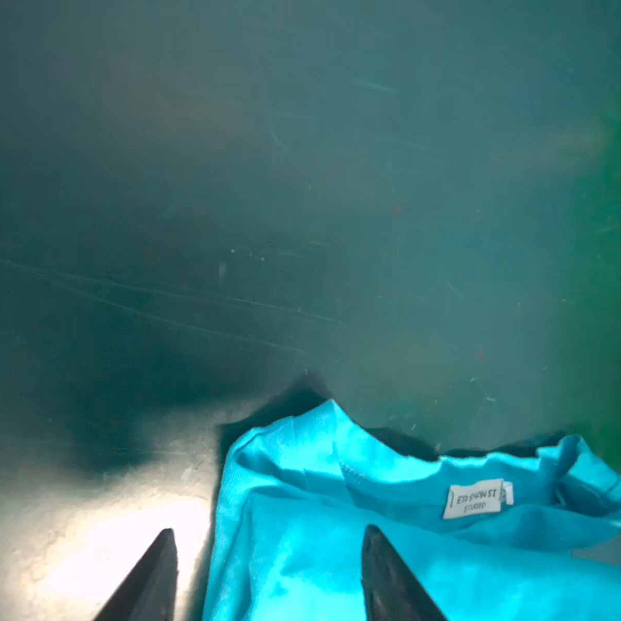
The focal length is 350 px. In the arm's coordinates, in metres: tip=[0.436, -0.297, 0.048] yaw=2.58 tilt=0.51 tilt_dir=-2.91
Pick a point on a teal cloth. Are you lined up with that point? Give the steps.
Teal cloth: at (312, 482)
Going straight down, the gripper lands at: (237, 468)
Error right in the image: about 0.027 m
Error up in the image: about -0.008 m
Image right, in the arm's axes = (cos(yaw), sin(yaw)) = (cos(2.58), sin(2.58)) = (-0.846, 0.533)
Image up, in the arm's axes = (-sin(yaw), cos(yaw)) = (-0.533, -0.846)
Move = error right * image right + error up * image up = 0.027 * (-0.846, 0.533) + (-0.008) * (-0.533, -0.846) = (-0.019, 0.021) m
Goal = tip + move = (0.436, -0.297) + (-0.019, 0.021) = (0.417, -0.276) m
Distance to move = sqrt((-0.019)^2 + 0.021^2) = 0.028 m
Lined up (within 0.02 m)? 0.028 >= 0.02, so no
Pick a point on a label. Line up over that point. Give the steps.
Label: at (470, 499)
Going straight down, the gripper lands at: (237, 468)
Error right in the image: about 0.116 m
Error up in the image: about -0.038 m
Image right, in the arm's axes = (cos(yaw), sin(yaw)) = (cos(2.58), sin(2.58)) = (-0.846, 0.533)
Image up, in the arm's axes = (-sin(yaw), cos(yaw)) = (-0.533, -0.846)
Move = error right * image right + error up * image up = 0.116 * (-0.846, 0.533) + (-0.038) * (-0.533, -0.846) = (-0.078, 0.094) m
Goal = tip + move = (0.436, -0.297) + (-0.078, 0.094) = (0.358, -0.203) m
Distance to move = sqrt((-0.078)^2 + 0.094^2) = 0.122 m
Lined up before moving (within 0.02 m)? 0.122 >= 0.02, so no
